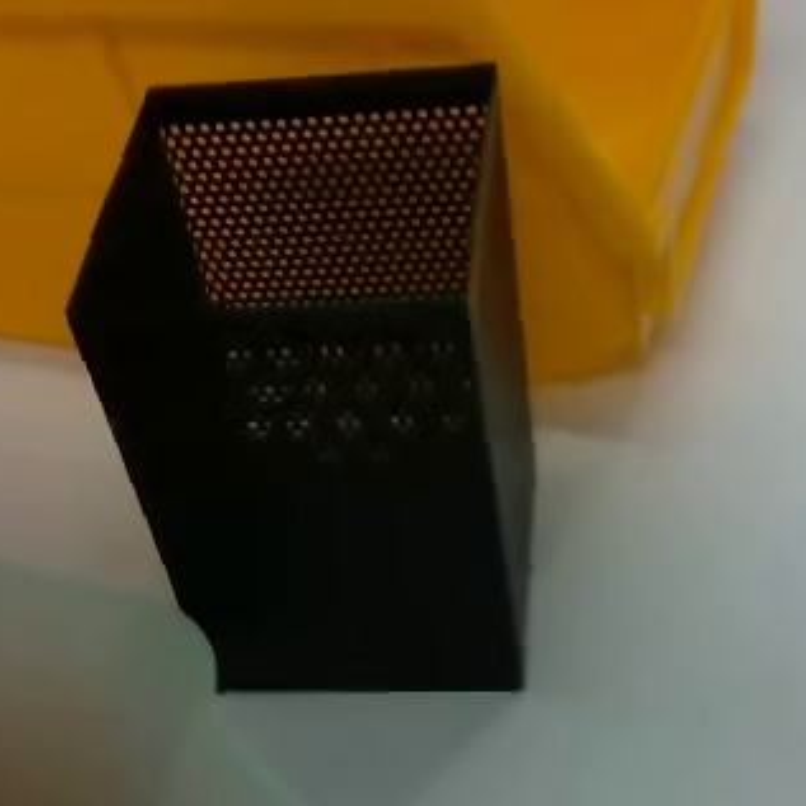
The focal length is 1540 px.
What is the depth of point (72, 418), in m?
0.422
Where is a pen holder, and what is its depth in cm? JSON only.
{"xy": [341, 405], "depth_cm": 27.9}
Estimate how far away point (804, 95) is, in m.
0.470
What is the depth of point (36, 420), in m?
0.423
